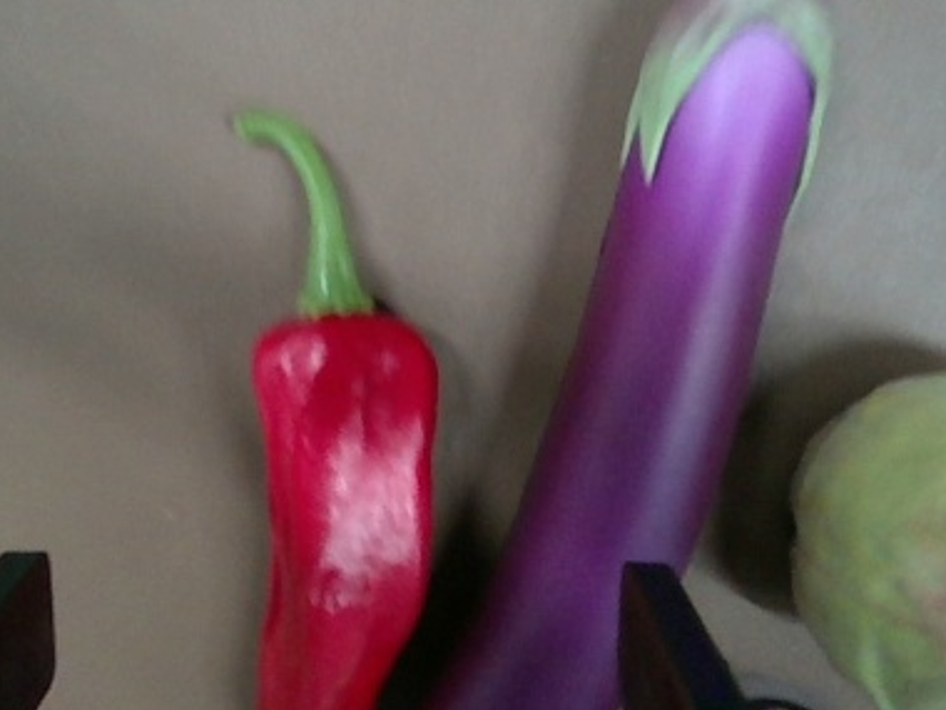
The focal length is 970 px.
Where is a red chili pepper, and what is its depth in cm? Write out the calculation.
Position in the image: (344, 377)
Edge pixels: (269, 467), (429, 461)
Span in the image = √((429 − 269)² + (467 − 461)²) = 160 px
Real span ≈ 3.5 cm
Distance from the camera = focal length × real span ÷ span in the image = 970 × 3.5 ÷ 160 = 21.2 cm
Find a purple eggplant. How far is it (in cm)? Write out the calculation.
Position in the image: (725, 115)
Edge pixels: (580, 329), (746, 390)
Span in the image = √((746 − 580)² + (390 − 329)²) = 177 px
Real span ≈ 3.6 cm
Distance from the camera = focal length × real span ÷ span in the image = 970 × 3.6 ÷ 177 = 19.7 cm
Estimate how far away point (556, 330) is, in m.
0.235
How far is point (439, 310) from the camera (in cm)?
23.5
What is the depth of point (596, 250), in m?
0.231
